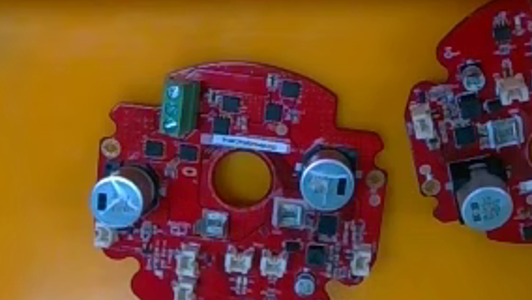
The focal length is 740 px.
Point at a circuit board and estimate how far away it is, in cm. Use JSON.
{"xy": [192, 255], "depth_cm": 23.5}
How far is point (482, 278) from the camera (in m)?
0.25
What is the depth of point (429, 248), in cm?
25.0
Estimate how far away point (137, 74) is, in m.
0.23
